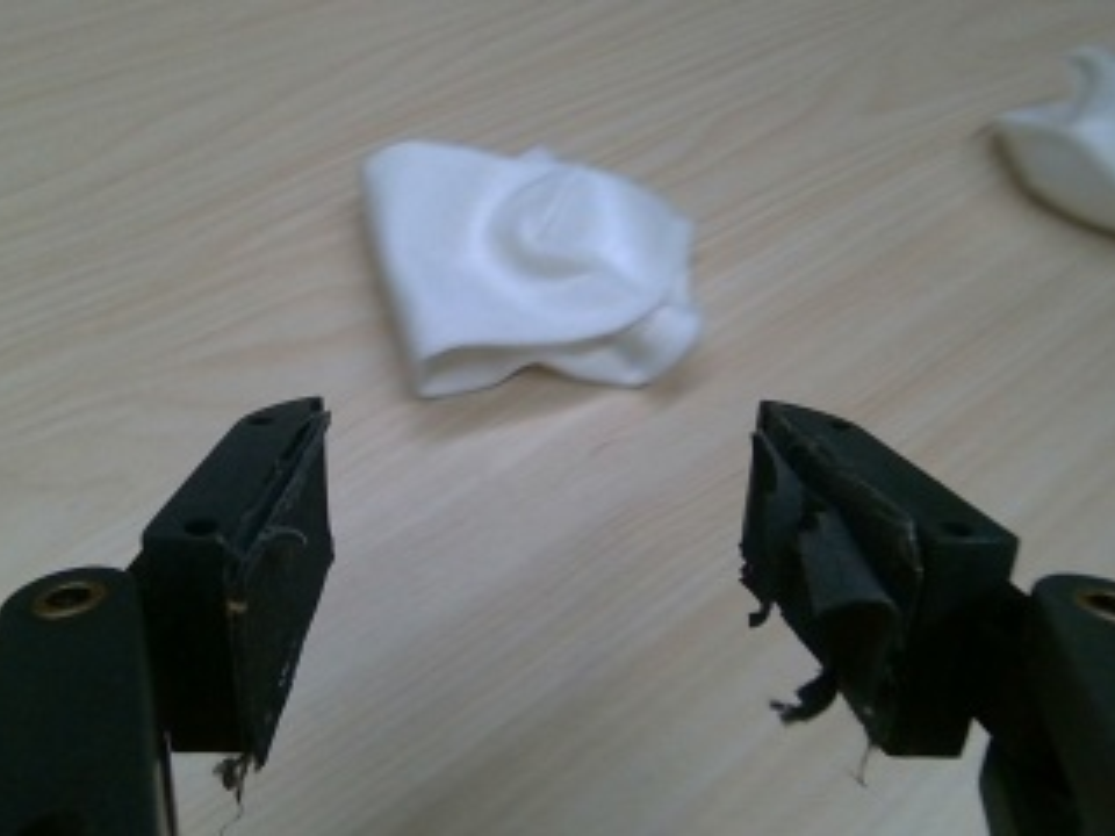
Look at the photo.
From this photo, how wide is the white cloth at column 531, row 252? A rough figure will do. 3 in
Depth to the white cloth at column 531, row 252, please. A rough figure will do. 8 in
